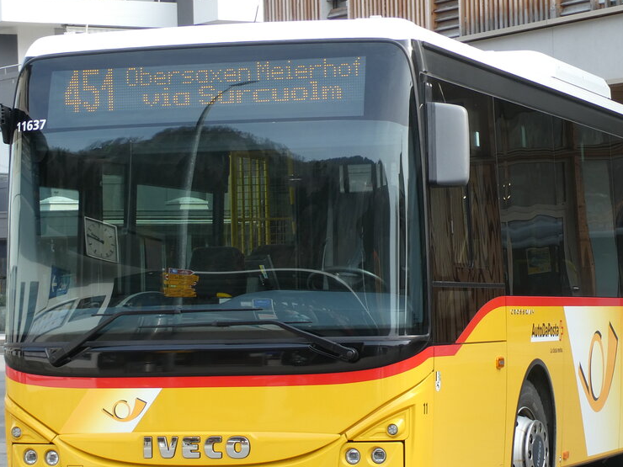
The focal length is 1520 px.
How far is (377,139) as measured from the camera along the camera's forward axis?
27.2 ft

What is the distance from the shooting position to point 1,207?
48284 mm

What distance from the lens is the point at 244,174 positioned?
8.38 metres

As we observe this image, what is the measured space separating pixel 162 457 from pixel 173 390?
385mm

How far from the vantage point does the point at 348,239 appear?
8.20 m

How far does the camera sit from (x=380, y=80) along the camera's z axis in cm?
838

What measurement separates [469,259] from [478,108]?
1.05 meters

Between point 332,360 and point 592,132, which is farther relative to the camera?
point 592,132

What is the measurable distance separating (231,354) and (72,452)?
110 cm

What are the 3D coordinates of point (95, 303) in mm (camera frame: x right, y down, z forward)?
(-1205, 390, 8490)

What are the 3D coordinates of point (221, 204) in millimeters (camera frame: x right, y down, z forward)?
(-492, -157, 8350)

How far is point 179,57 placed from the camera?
8640 millimetres

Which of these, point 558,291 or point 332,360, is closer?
point 332,360

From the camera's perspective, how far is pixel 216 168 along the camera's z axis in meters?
8.42

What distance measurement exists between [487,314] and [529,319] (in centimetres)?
83

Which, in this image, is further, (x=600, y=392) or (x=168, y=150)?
(x=600, y=392)

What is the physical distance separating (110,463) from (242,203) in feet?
5.36

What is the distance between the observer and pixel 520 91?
10153mm

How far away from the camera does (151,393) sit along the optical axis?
27.5 feet

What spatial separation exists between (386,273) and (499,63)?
2.34 metres

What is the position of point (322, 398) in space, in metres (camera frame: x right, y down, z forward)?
(0.06, 0.89, 8.16)
